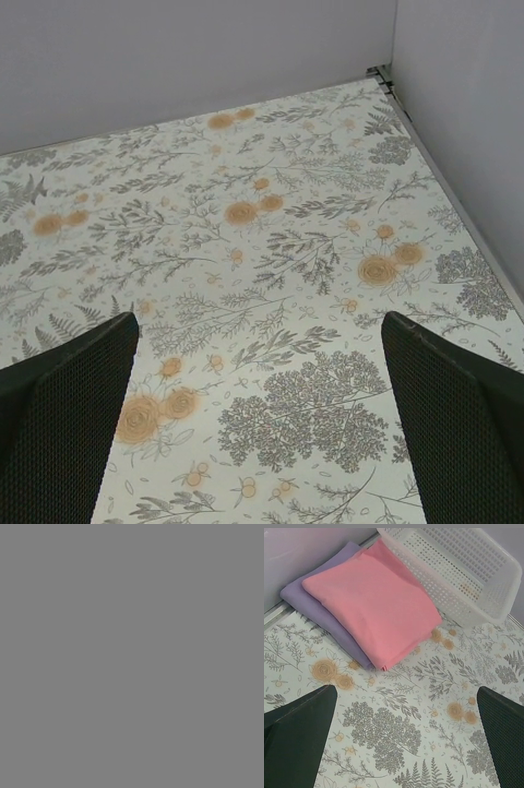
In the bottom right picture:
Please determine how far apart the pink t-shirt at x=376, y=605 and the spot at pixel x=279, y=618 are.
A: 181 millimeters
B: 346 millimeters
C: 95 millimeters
A

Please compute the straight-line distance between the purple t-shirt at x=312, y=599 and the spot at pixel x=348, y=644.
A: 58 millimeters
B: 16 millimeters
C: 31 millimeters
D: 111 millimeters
D

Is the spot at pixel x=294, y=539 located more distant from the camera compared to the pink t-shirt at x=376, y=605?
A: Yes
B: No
B

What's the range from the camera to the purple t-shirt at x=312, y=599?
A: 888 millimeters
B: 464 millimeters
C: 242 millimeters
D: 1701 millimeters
B

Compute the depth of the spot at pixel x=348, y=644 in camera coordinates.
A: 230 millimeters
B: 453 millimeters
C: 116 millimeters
B

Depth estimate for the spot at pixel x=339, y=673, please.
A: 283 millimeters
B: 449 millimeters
B

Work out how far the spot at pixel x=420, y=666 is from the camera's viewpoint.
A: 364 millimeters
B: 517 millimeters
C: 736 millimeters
B

